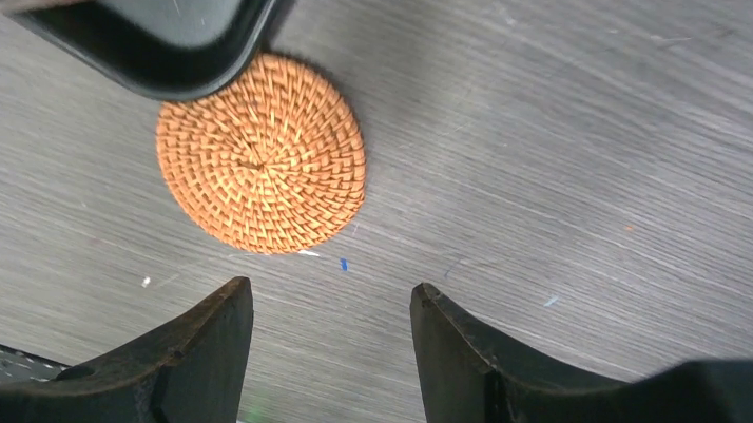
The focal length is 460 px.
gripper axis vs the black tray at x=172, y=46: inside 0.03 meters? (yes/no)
No.
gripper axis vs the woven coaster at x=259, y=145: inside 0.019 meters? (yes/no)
No.
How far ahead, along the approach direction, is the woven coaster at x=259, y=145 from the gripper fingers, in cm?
Around 8.2 centimeters forward.
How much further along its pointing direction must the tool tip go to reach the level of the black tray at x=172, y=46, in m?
0.100 meters along the approach axis.
